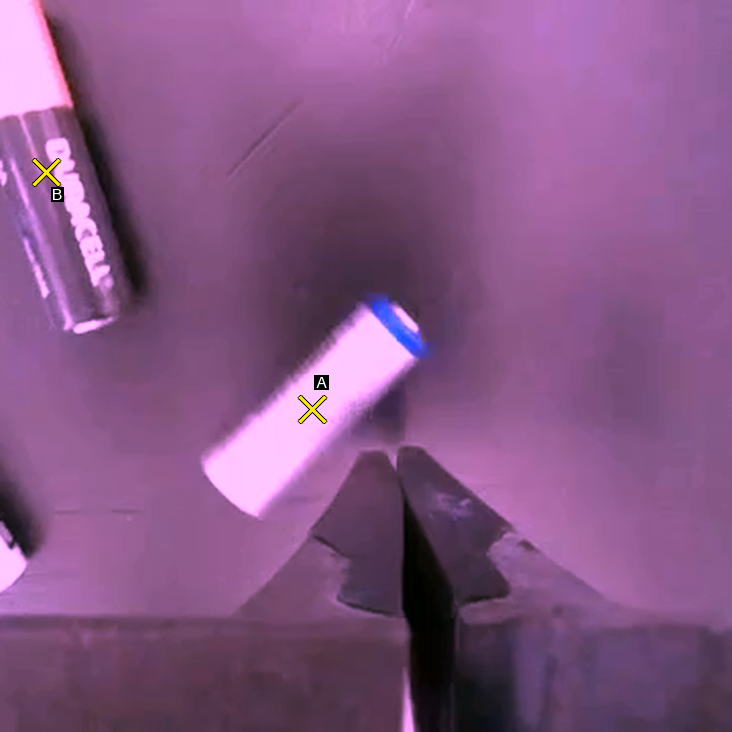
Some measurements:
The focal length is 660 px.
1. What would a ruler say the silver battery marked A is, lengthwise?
0.047 m
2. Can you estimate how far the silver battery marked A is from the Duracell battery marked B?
0.057 m
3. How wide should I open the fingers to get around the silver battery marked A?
0.014 m
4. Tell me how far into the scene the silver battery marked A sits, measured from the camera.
0.116 m
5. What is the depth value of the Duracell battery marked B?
0.100 m
